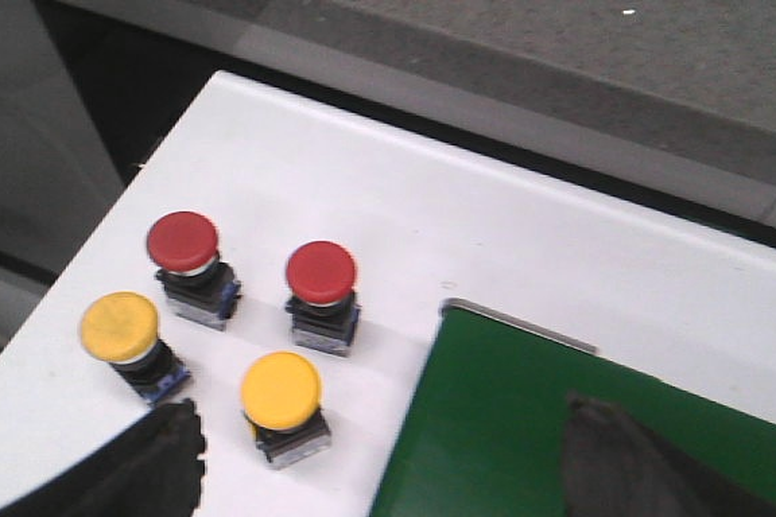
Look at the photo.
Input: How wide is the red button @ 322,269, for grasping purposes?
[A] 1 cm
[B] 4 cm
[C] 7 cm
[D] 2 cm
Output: [B]
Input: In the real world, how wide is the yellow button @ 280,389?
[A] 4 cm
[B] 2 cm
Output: [A]
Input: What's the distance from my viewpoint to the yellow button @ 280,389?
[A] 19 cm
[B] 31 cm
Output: [B]
